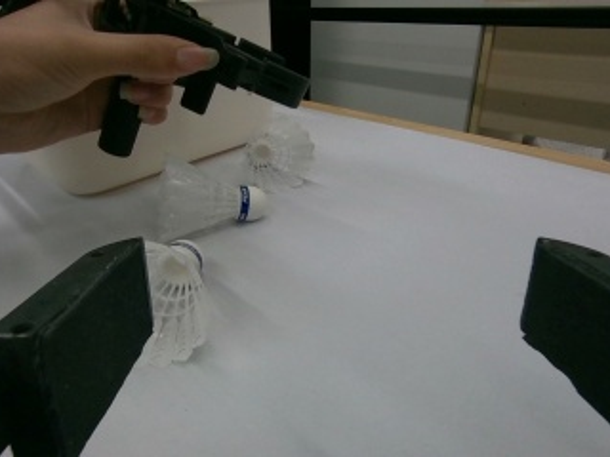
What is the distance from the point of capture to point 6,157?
0.461 metres

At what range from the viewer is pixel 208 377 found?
0.614ft

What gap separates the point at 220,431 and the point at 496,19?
3.819 feet

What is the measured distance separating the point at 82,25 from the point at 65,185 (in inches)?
6.50

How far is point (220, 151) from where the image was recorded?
1.452ft

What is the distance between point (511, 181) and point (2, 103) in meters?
0.370

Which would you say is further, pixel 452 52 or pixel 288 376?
pixel 452 52

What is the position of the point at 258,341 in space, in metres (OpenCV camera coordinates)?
(-0.023, 0.056, 0.206)

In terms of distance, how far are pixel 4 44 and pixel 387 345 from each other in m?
0.241

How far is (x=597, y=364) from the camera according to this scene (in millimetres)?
77

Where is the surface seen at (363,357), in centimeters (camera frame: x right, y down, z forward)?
(2.7, 6.0, 19.5)

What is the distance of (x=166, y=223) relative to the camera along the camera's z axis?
0.948 feet

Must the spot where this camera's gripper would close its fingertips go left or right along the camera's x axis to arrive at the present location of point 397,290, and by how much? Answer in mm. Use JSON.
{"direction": "right", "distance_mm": 46}

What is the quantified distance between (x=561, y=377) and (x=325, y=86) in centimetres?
174.9

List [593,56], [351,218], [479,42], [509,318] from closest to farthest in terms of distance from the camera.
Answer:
1. [509,318]
2. [351,218]
3. [593,56]
4. [479,42]

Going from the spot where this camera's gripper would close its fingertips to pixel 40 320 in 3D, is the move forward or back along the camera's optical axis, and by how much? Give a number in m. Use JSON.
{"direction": "back", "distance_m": 0.052}

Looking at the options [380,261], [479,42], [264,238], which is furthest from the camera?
[479,42]

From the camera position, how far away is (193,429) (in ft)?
0.540

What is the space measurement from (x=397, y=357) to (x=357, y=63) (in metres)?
1.635

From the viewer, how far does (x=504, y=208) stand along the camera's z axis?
0.320 meters

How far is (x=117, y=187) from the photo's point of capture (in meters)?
0.376

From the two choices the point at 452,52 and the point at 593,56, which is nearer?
the point at 593,56

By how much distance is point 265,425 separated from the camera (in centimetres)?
16.6

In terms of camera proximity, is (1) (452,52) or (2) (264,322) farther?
(1) (452,52)

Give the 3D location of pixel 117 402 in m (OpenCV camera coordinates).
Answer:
(-0.081, 0.075, 0.176)

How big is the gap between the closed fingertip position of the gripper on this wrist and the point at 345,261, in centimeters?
15.3

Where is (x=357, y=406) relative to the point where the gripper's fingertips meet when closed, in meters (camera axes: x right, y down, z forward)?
(0.015, 0.068, 0.059)
